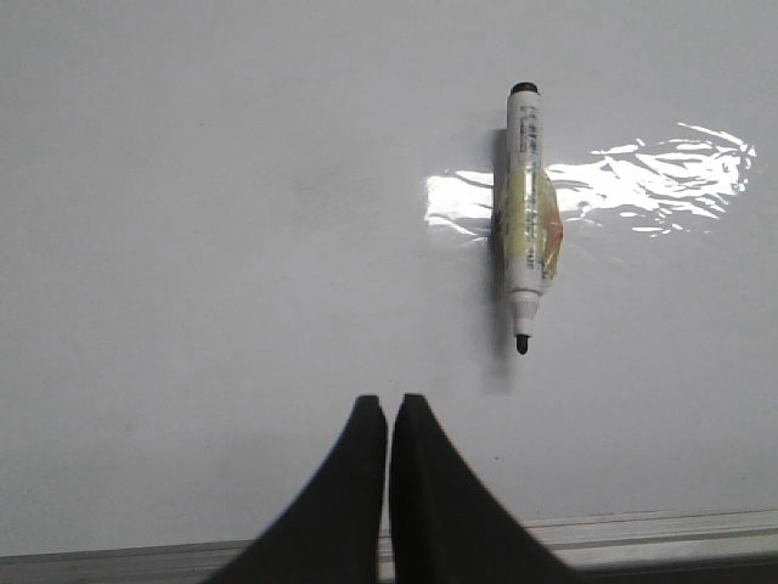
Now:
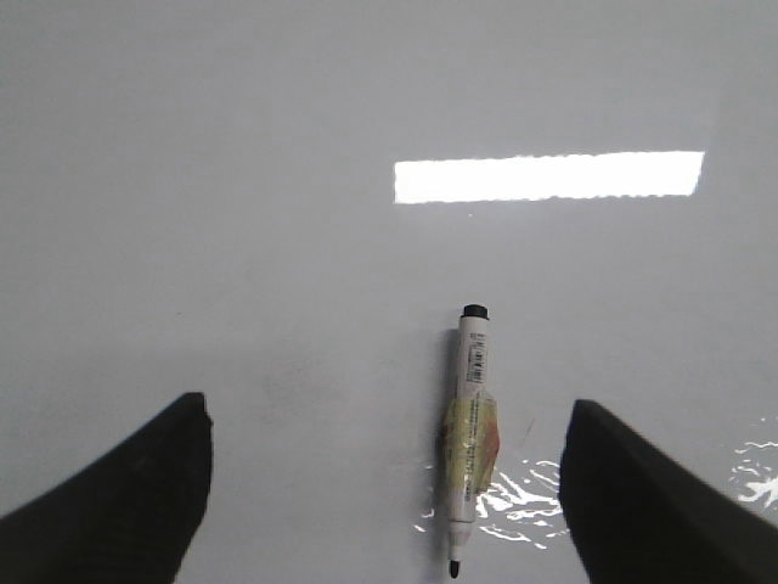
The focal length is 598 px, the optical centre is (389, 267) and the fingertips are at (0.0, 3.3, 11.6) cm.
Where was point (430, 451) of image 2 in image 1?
[484, 247]
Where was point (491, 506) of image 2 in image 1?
[559, 301]
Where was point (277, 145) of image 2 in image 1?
out of view
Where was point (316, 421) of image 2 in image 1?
[355, 221]
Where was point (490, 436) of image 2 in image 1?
[551, 215]
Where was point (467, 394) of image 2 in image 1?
[522, 164]
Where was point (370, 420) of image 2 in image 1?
[413, 217]
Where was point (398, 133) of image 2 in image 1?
out of view
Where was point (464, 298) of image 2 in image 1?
[510, 83]
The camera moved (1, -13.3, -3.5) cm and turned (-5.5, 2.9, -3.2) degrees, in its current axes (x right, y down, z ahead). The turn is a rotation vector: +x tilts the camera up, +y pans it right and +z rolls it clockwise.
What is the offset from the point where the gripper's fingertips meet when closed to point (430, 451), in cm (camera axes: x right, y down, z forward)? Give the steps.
Same point in image 1: (484, 247)
Lens distortion: small
With the camera's turn undone = (484, 247) rotated by (5.5, -2.9, 3.2) degrees = (456, 194)
Parallax in y = 194 - 451 = -257 px
Pixels from centre = 194 - 267 = -73 px
Depth = (focal length * move down - pixels from centre * move ahead) / parallax = (598 * (-13.3) - (-73) * (-3.5)) / (-257) = (-7953.4 - 255.5) / (-257) = -8208.9 / (-257) = 31.9 cm
Right of the camera = (x - centre x) * depth / focal length = (430 - 389) * 31.9 / 598 = 2.2 cm
Down from the camera = (y - centre y) * depth / focal length = (451 - 267) * 31.9 / 598 = 9.8 cm
Offset = (right, down, depth) - fingertips = (2.2, 9.8, 31.9) - (0.0, 3.3, 11.6) = (2.2, 6.5, 20.3) cm
Between the fingers? no
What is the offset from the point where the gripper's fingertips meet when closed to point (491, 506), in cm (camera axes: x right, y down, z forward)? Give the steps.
Same point in image 1: (559, 301)
Lens distortion: small
With the camera's turn undone = (559, 301) rotated by (5.5, -2.9, 3.2) degrees = (526, 252)
Parallax in y = 252 - 506 = -254 px
Pixels from centre = 252 - 267 = -15 px
Depth = (focal length * move down - pixels from centre * move ahead) / parallax = (598 * (-13.3) - (-15) * (-3.5)) / (-254) = (-7953.4 - 52.5) / (-254) = -8005.9 / (-254) = 31.5 cm
Right of the camera = (x - centre x) * depth / focal length = (491 - 389) * 31.5 / 598 = 5.4 cm
Down from the camera = (y - centre y) * depth / focal length = (506 - 267) * 31.5 / 598 = 12.6 cm
Offset = (right, down, depth) - fingertips = (5.4, 12.6, 31.5) - (0.0, 3.3, 11.6) = (5.4, 9.3, 19.9) cm
Between the fingers? no
